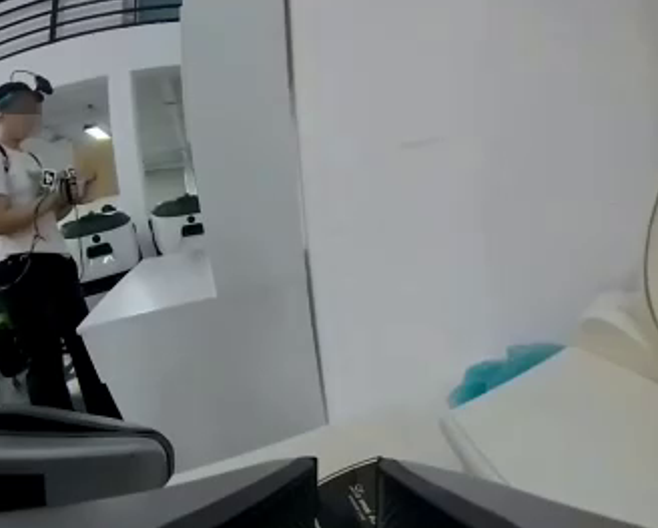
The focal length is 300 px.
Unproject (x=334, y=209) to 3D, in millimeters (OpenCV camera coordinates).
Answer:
(9, -106, 600)

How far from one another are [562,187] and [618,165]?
0.046m

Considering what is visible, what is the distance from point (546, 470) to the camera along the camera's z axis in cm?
8.6

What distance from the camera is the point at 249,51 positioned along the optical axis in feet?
2.220

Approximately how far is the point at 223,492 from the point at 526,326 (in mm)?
266

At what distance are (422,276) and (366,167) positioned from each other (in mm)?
199

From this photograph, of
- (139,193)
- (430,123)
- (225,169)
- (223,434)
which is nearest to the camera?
(430,123)

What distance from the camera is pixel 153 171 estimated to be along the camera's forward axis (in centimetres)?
278.0

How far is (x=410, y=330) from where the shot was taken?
411 millimetres

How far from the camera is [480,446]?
10.6 cm

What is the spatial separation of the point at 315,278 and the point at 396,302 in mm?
349

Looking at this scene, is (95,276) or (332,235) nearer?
(332,235)

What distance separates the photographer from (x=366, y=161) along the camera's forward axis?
0.467 meters

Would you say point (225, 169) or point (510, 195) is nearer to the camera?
point (510, 195)

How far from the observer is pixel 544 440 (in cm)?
10.2

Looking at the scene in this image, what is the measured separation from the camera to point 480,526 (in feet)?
0.163

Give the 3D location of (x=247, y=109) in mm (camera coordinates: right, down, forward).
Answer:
(-192, -369, 699)

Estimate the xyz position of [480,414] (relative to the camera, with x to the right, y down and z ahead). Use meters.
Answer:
(0.074, 0.071, 0.125)

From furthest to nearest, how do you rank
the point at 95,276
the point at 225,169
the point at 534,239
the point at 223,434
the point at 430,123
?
the point at 95,276 > the point at 223,434 > the point at 225,169 > the point at 430,123 > the point at 534,239

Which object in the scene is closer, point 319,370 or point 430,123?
point 430,123

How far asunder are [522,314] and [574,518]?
22.5 cm

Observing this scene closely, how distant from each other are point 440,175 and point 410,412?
251mm

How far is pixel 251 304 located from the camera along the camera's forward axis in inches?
30.06
